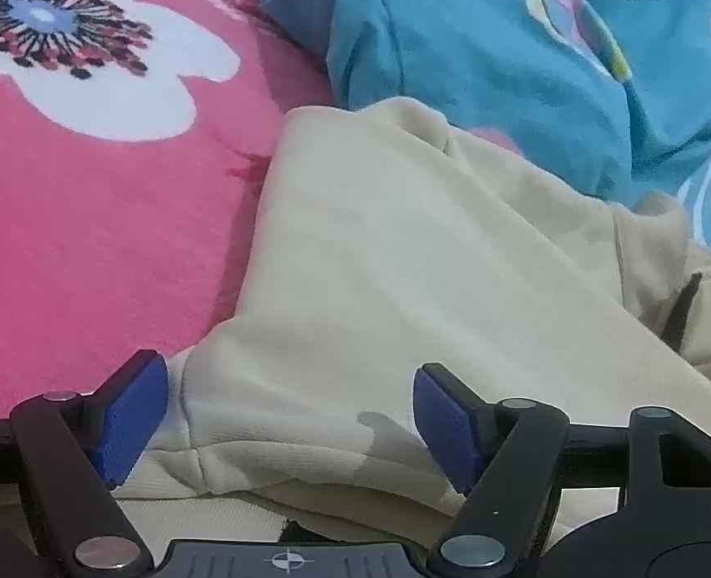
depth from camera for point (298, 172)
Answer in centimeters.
About 22.5 cm from the camera.
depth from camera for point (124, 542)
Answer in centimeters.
About 6.7 cm from the camera.
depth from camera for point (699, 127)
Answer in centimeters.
About 46.0 cm from the camera.
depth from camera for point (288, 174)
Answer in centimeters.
About 22.4 cm from the camera.
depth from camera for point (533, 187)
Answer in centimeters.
About 30.1 cm from the camera.
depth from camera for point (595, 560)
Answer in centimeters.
About 6.6 cm from the camera.
